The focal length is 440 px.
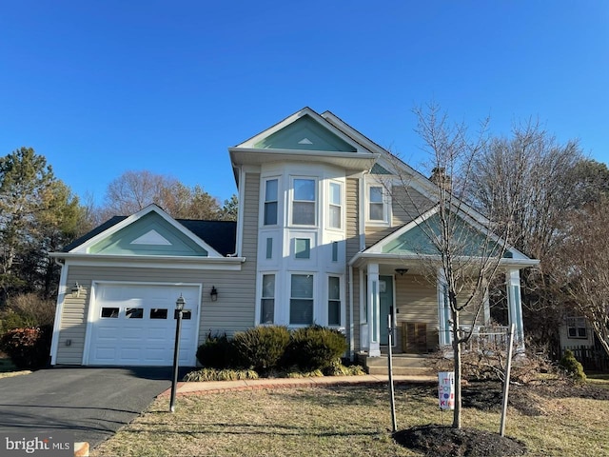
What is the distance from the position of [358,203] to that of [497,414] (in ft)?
25.6

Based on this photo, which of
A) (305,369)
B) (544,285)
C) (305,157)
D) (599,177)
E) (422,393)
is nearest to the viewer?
(422,393)

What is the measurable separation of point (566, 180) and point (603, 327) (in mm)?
11066

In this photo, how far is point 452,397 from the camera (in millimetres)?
5730

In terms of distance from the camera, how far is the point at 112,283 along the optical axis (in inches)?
490

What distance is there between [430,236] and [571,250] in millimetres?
10718

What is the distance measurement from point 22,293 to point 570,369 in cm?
2793

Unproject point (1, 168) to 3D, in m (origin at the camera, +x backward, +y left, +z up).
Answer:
(-26.91, 18.60, 3.65)

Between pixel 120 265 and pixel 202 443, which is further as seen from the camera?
pixel 120 265

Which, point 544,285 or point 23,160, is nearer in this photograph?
point 544,285

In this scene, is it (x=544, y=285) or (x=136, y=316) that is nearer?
(x=136, y=316)

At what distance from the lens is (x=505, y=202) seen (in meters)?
7.93

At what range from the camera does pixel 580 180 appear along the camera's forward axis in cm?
2072

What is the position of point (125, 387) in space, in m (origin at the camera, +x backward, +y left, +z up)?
(-8.67, 3.55, -3.13)

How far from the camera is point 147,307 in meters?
12.4

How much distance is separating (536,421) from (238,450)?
460 cm

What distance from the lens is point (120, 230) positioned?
41.4ft

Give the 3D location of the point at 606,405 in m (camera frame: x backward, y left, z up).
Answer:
(-8.12, -5.59, -3.27)

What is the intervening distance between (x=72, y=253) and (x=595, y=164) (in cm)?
2306

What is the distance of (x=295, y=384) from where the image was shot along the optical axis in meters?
9.28

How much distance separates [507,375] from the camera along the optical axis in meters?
5.47

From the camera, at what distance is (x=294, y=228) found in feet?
42.0

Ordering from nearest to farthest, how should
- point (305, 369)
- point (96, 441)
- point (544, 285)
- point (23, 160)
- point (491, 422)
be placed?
point (96, 441)
point (491, 422)
point (305, 369)
point (544, 285)
point (23, 160)
